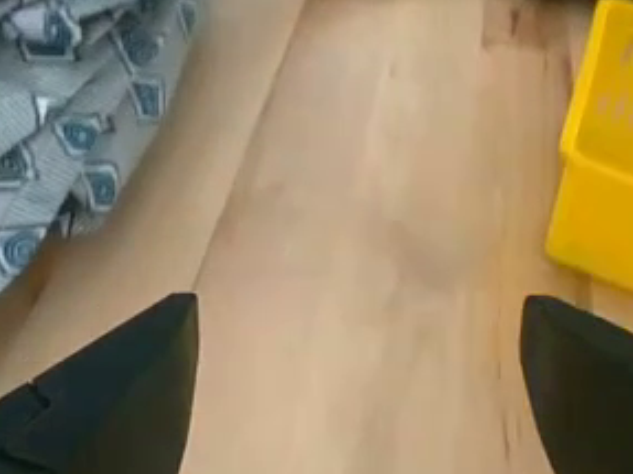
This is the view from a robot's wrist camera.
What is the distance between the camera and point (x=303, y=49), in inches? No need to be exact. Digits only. 13
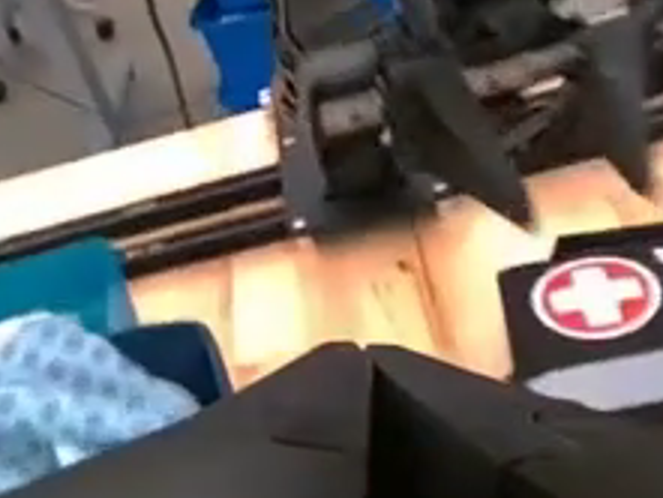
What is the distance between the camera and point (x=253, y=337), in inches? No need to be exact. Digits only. 27
